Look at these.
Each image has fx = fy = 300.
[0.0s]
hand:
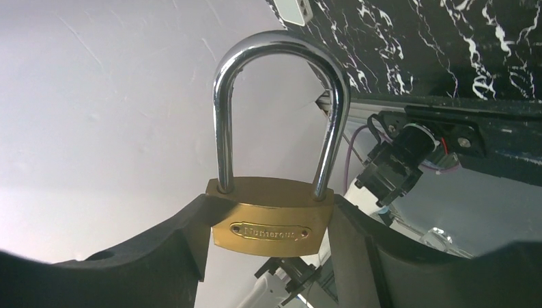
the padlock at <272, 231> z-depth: 14.1 cm
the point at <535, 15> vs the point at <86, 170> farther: The point at <86, 170>
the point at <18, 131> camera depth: 55.1 cm
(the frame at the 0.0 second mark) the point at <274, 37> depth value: 10.5 cm
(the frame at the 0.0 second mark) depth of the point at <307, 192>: 13.8 cm
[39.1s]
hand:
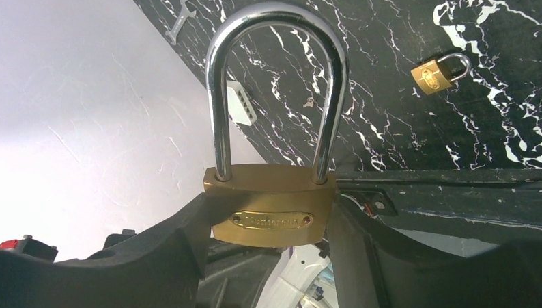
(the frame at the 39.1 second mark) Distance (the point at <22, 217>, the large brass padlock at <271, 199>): 71.5 cm
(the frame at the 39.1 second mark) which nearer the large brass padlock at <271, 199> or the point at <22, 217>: The large brass padlock at <271, 199>
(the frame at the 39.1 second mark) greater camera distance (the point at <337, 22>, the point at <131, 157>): The point at <131, 157>
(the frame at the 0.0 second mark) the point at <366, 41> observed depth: 46.3 cm
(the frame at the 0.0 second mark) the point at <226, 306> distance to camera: 80.8 cm
